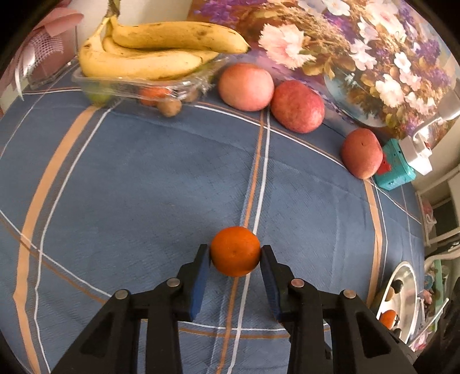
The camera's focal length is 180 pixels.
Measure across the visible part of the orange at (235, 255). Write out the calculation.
Physical span ≈ 3.6 cm
Edge pixels: (235, 226), (235, 276)
Apparent span = 276 - 226 = 50 px
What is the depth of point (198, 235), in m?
0.141
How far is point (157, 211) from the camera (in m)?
0.138
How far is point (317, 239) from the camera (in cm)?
17.2
